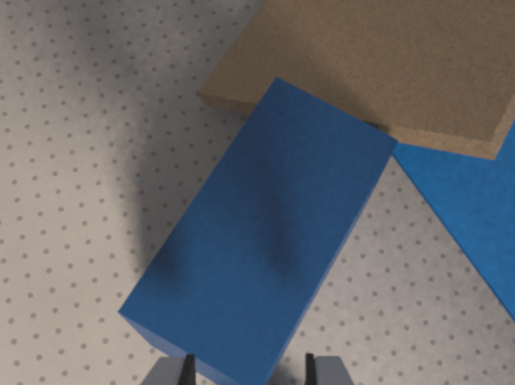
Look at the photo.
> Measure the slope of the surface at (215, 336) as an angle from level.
0 degrees
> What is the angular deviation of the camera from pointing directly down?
23 degrees
